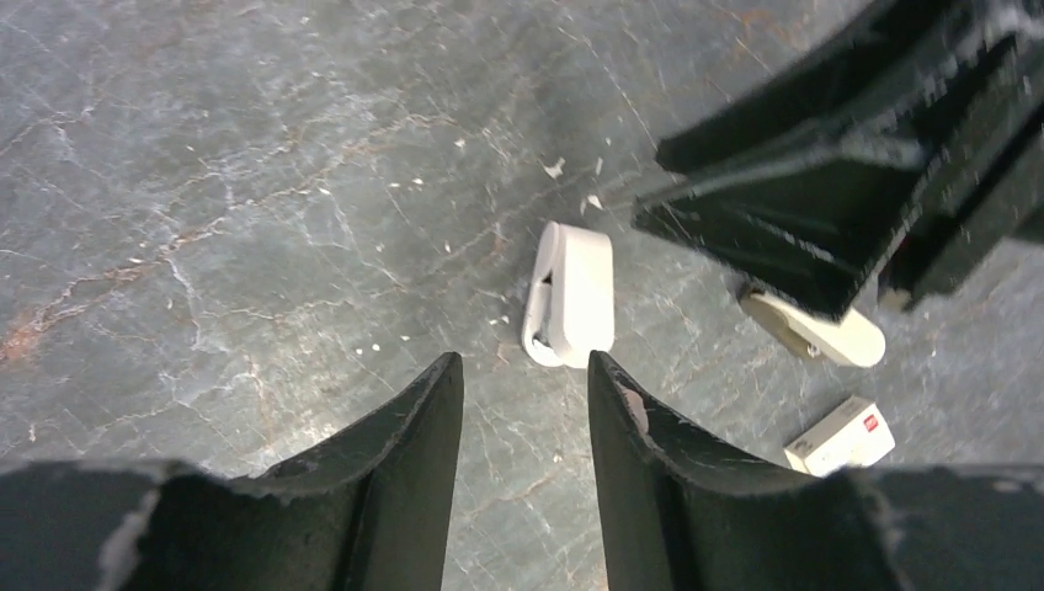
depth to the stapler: 22.2 cm
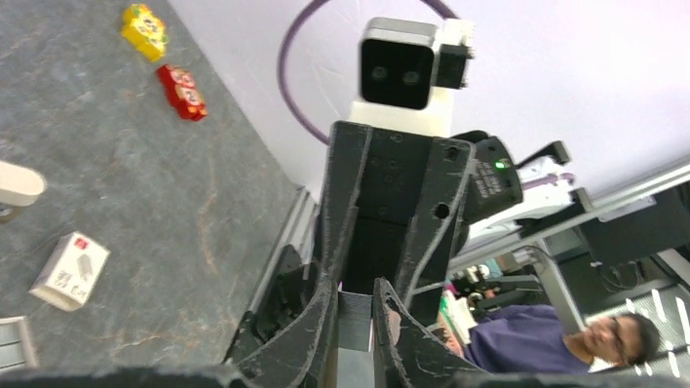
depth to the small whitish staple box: 30.6 cm
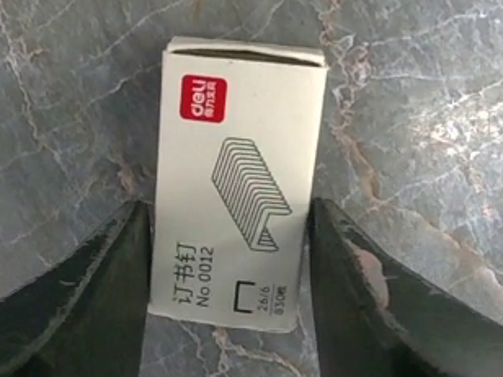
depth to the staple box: 13.1 cm
